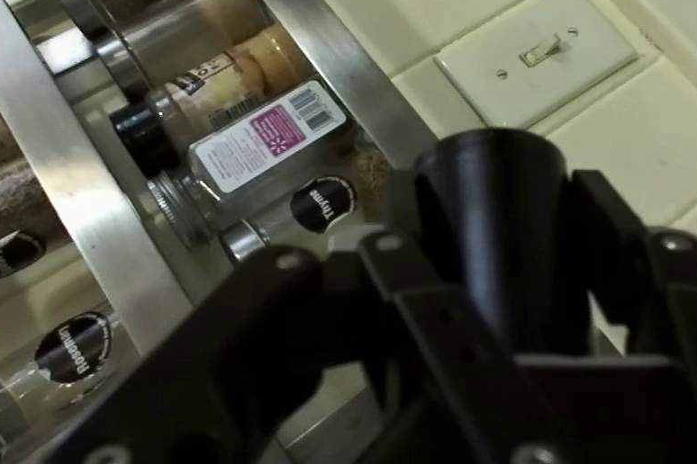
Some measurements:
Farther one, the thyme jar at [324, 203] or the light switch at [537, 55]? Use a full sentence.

Seen from the camera, of the thyme jar at [324, 203] and the light switch at [537, 55] the further one is the light switch.

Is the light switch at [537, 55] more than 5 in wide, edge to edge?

no

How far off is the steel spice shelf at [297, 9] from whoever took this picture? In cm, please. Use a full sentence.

From the viewpoint of this photo, the steel spice shelf at [297, 9] is 31.1 cm away.

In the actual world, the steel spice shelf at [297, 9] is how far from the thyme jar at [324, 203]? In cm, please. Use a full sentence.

Measured point to point, the steel spice shelf at [297, 9] and the thyme jar at [324, 203] are 9.2 cm apart.

